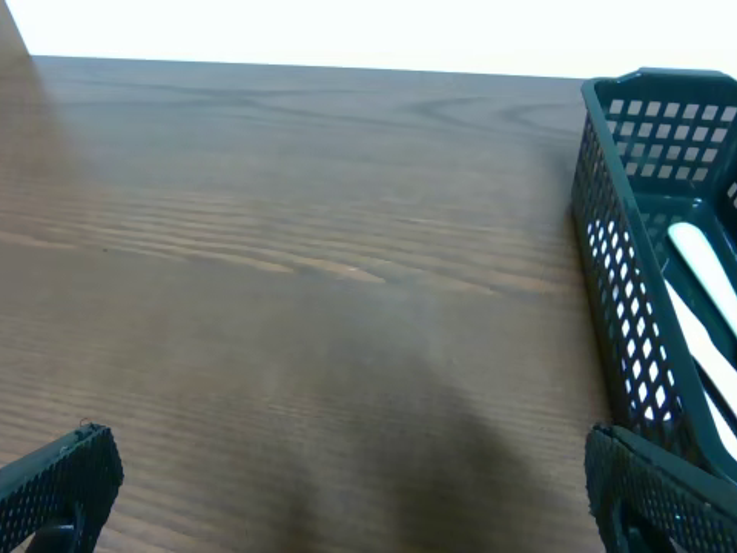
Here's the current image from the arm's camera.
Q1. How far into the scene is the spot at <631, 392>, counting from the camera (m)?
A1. 0.227 m

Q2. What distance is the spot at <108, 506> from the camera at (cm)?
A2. 9.2 cm

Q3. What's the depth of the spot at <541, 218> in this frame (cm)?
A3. 37.3 cm

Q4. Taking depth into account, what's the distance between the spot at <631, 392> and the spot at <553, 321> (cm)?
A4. 7.9 cm

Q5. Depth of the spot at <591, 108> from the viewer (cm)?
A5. 31.5 cm

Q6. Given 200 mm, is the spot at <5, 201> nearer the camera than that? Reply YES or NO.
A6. NO

